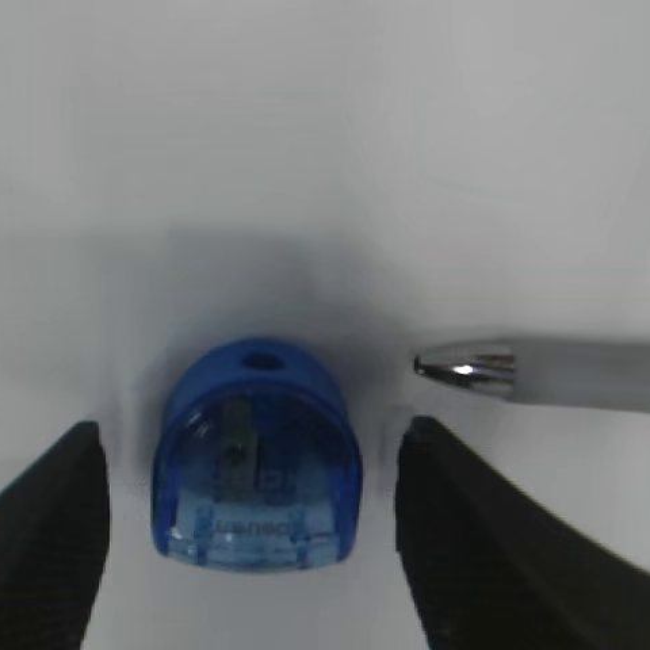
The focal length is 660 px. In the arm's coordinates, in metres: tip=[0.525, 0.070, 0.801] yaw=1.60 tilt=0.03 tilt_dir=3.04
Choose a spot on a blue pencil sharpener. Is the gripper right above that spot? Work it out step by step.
Blue pencil sharpener: at (257, 486)
Where the gripper would land: (249, 439)
Gap right in the picture ≈ 0.001 m
Gap up in the picture ≈ -0.003 m
Picture right, in the arm's axes = (cos(yaw), sin(yaw)) = (cos(1.60), sin(1.60)) = (-0.029, 1.000)
Picture up, in the arm's axes = (-sin(yaw), cos(yaw)) = (-1.000, -0.029)
Move = gap right · picture right + gap up · picture up = 0.001 · (-0.029, 1.000) + (-0.003) · (-1.000, -0.029) = (0.003, 0.001) m
Target = tip + move = (0.525, 0.070) + (0.003, 0.001) = (0.528, 0.071) m
Distance to move = √(0.003² + 0.001²) = 0.003 m
Lined up (within 0.02 m)? 0.003 < 0.02, so yes
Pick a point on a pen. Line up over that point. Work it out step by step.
Pen: at (558, 373)
Where the gripper would land: (249, 439)
Gap right in the picture ≈ 0.055 m
Gap up in the picture ≈ 0.012 m
Picture right, in the arm's axes = (cos(yaw), sin(yaw)) = (cos(1.60), sin(1.60)) = (-0.029, 1.000)
Picture up, in the arm's axes = (-sin(yaw), cos(yaw)) = (-1.000, -0.029)
Move = gap right · picture right + gap up · picture up = 0.055 · (-0.029, 1.000) + 0.012 · (-1.000, -0.029) = (-0.014, 0.055) m
Target = tip + move = (0.525, 0.070) + (-0.014, 0.055) = (0.511, 0.125) m
Distance to move = √((-0.014)² + 0.055²) = 0.057 m
Lined up before moving (within 0.02 m)? 0.057 ≥ 0.02, so no
